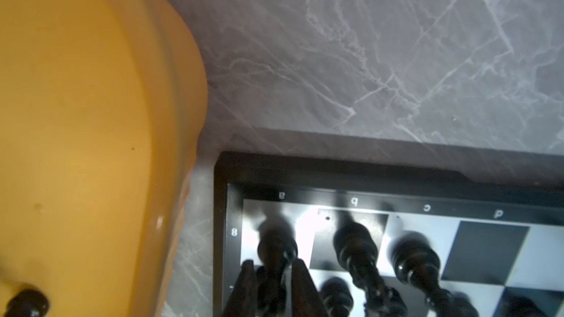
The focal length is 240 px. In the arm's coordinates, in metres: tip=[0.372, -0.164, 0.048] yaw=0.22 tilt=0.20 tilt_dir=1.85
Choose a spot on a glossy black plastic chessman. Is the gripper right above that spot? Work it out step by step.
Glossy black plastic chessman: pixel (524, 315)
Spot straight below the gripper: (272, 255)
Error right in the picture: about 0.121 m
Error up in the picture: about -0.034 m
Picture right, in the arm's axes = (cos(yaw), sin(yaw)) = (cos(0.22), sin(0.22)) = (0.976, 0.218)
Picture up, in the arm's axes = (-sin(yaw), cos(yaw)) = (-0.218, 0.976)
Move = error right * picture right + error up * picture up = 0.121 * (0.976, 0.218) + (-0.034) * (-0.218, 0.976) = (0.126, -0.007) m
Goal = tip + move = (0.372, -0.164) + (0.126, -0.007) = (0.498, -0.171) m
Length of the move = sqrt(0.126^2 + (-0.007)^2) = 0.126 m
Lined up (within 0.02 m)? 0.126 >= 0.02, so no
